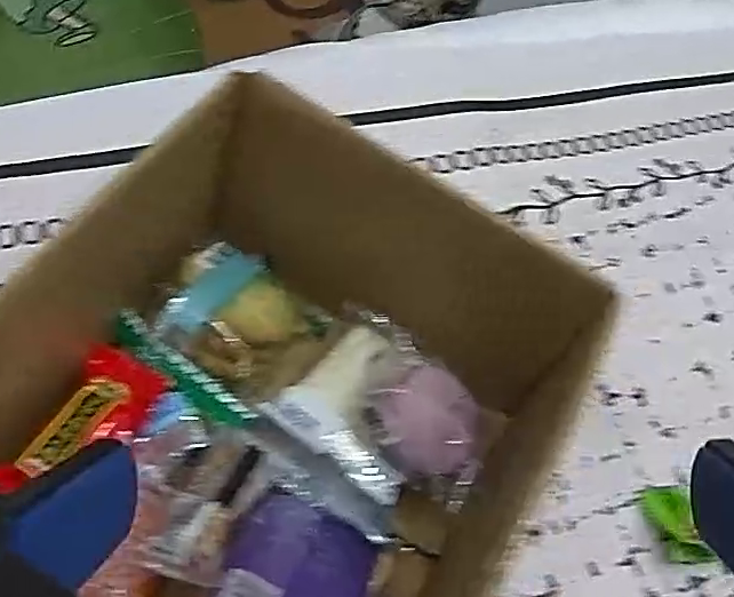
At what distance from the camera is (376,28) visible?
1.003m

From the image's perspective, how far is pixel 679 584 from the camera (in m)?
0.306

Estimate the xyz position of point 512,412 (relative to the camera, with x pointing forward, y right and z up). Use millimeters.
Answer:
(319, 55, -43)

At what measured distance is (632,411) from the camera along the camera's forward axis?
0.345 meters

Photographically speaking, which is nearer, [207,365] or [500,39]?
[207,365]

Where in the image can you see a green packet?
(670,520)

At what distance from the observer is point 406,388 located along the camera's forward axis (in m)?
0.272

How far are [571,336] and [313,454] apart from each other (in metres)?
0.093

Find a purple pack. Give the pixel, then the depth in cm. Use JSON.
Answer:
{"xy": [287, 584], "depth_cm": 23.7}

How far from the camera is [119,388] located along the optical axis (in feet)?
0.889

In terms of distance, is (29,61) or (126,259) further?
(29,61)

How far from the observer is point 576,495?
0.321 metres

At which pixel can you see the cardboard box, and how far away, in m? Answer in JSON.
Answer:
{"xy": [298, 167], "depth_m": 0.290}

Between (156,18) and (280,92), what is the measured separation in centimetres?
82.0

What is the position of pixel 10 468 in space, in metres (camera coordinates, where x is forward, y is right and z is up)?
(0.261, -0.118, -0.057)

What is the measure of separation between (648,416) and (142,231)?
8.57 inches

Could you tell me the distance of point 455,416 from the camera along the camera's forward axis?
0.898 feet

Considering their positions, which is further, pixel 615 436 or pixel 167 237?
pixel 615 436

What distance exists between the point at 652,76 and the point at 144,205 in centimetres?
31.9

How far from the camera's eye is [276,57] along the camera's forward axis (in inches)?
15.99
